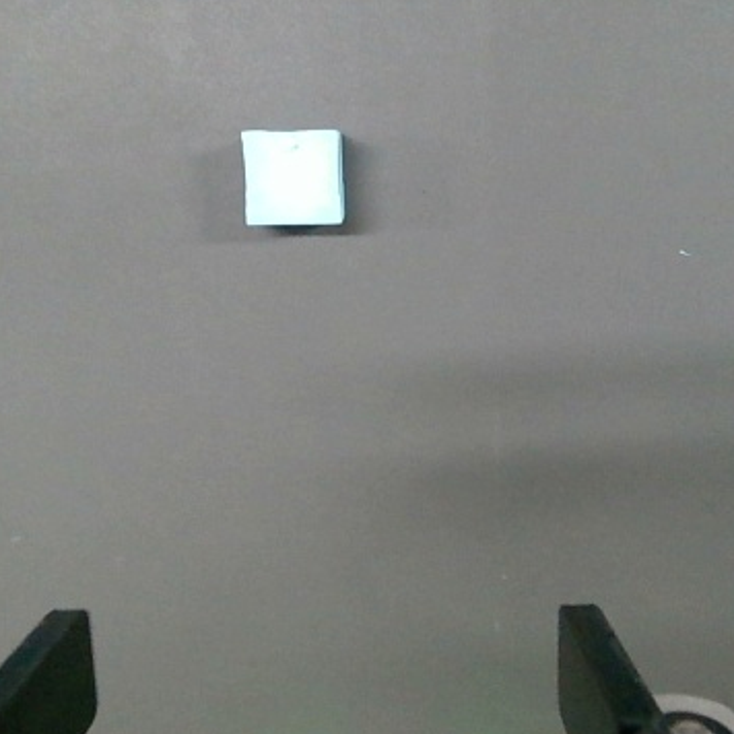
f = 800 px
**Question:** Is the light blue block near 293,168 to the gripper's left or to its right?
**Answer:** Hmm, left.

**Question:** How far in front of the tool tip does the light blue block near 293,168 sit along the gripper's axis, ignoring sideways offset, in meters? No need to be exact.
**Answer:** The light blue block near 293,168: 0.37 m.

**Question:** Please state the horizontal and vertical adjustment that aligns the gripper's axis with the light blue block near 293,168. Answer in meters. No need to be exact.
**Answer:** Move the gripper 0.05 m to the left and 0.15 m up.

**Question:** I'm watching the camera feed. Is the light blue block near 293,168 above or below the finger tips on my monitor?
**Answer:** The light blue block near 293,168 appears above the finger tips in the picture.

